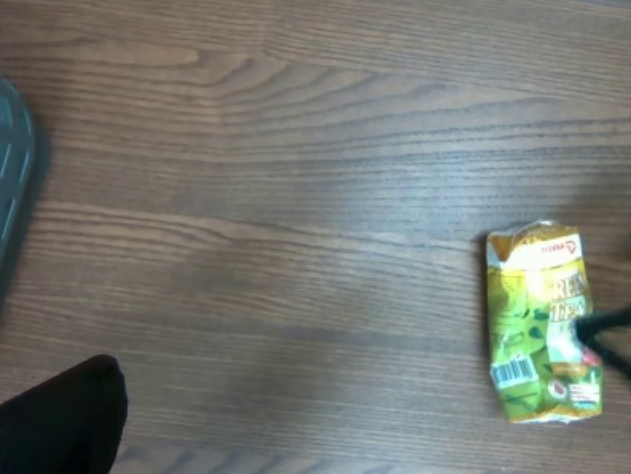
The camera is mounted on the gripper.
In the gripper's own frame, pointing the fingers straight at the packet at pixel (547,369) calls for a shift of 0.104 meters right and 0.173 meters down.
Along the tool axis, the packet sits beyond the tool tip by 0.184 meters.
